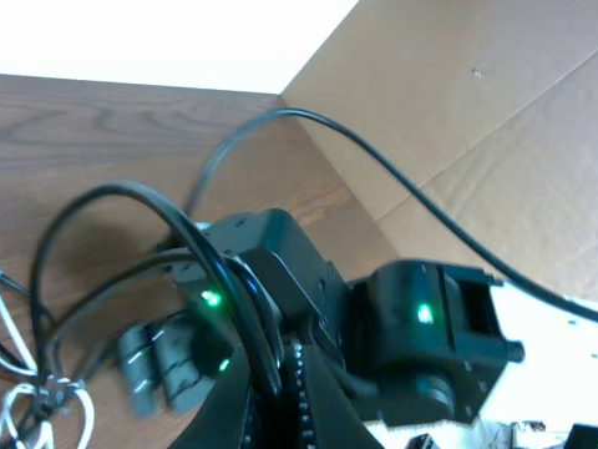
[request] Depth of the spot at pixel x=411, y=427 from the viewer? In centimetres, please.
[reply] Approx. 20.9 centimeters.
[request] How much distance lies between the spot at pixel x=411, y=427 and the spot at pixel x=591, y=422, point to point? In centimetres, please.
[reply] Approx. 9.6 centimeters.
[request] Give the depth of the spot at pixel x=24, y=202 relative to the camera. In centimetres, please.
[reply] Approx. 43.0 centimeters.
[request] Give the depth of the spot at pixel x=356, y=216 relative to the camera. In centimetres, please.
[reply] Approx. 95.1 centimeters.
